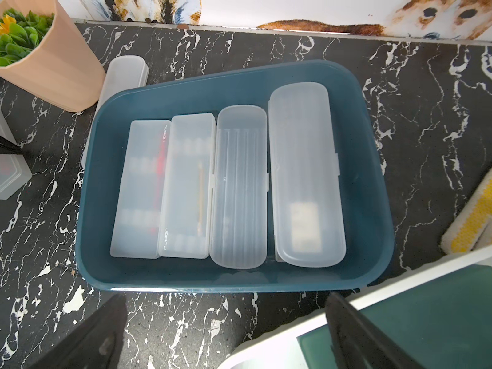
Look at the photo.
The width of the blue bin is 35 cm.
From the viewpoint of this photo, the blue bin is 30 cm away.
